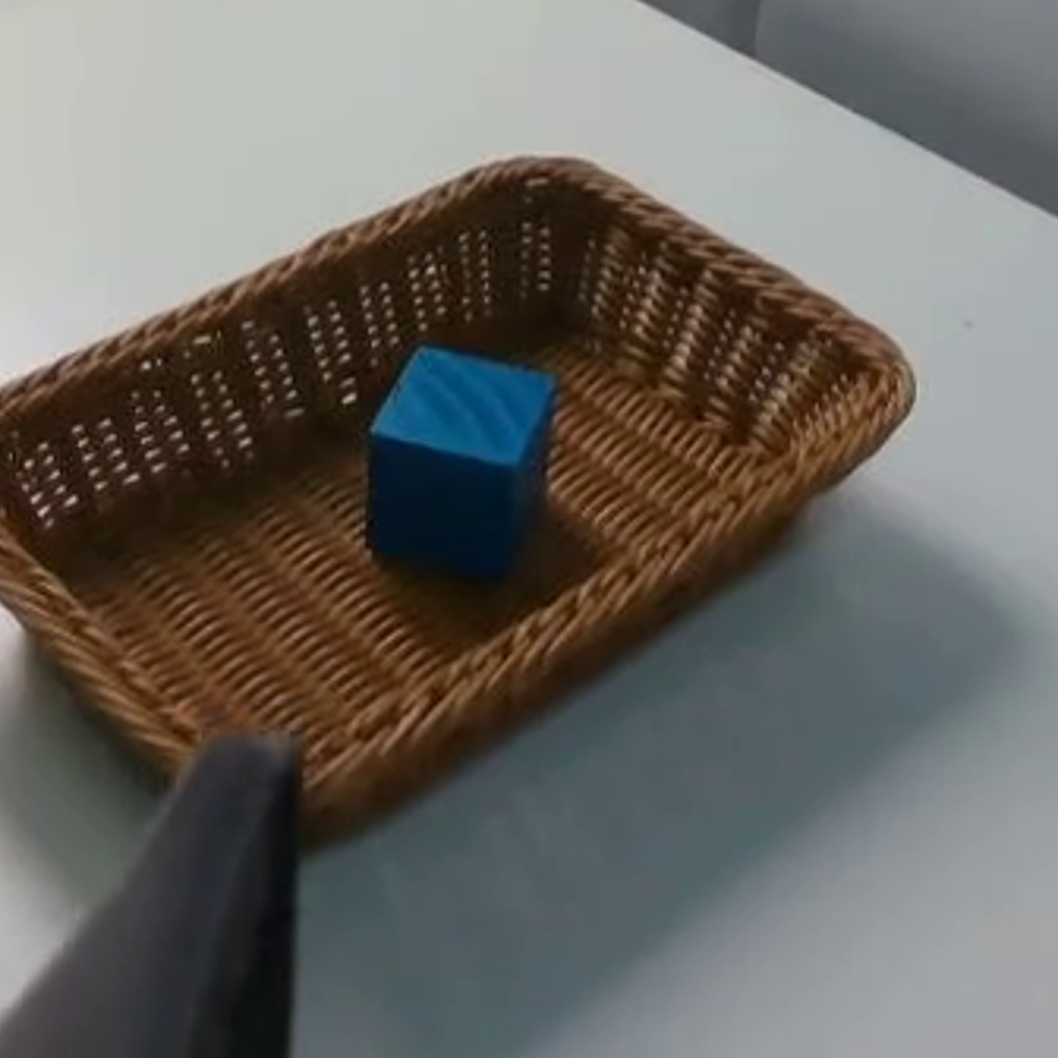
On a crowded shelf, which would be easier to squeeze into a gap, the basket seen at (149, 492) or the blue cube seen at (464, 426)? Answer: the blue cube
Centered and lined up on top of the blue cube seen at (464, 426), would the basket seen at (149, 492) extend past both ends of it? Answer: yes
